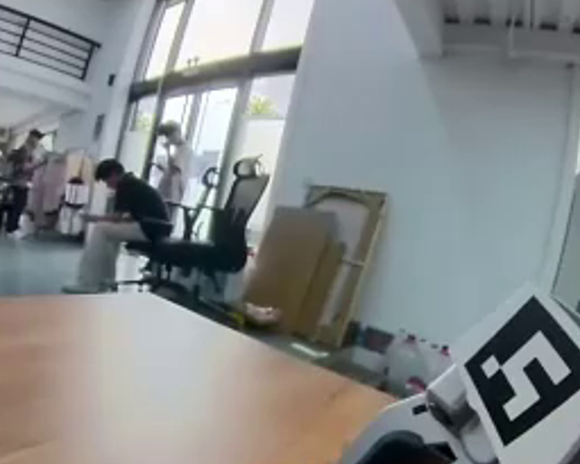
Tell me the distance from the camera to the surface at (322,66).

3.03m

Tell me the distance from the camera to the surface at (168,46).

4.86m

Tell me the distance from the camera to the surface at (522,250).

2.05m

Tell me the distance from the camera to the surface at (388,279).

2.45m

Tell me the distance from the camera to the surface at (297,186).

2.97m

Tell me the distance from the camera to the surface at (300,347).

2.15m

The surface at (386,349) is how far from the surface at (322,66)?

2.47m

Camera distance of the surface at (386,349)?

2.35m

